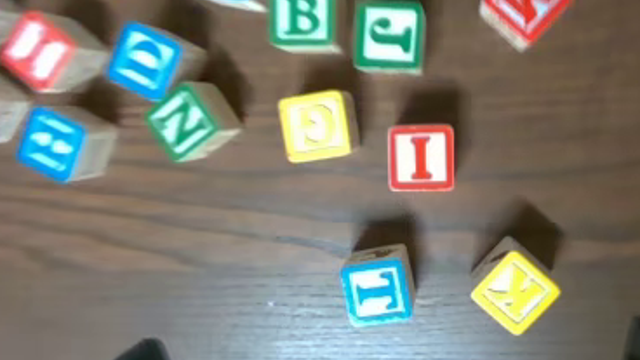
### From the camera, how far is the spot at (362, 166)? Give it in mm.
About 292 millimeters

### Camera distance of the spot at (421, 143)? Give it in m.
About 0.253 meters

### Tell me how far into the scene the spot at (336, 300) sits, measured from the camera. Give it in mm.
About 305 millimeters

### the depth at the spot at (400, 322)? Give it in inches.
About 11.7 inches

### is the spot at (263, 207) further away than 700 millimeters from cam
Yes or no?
No

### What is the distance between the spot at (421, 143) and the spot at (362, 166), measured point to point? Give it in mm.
About 46 millimeters

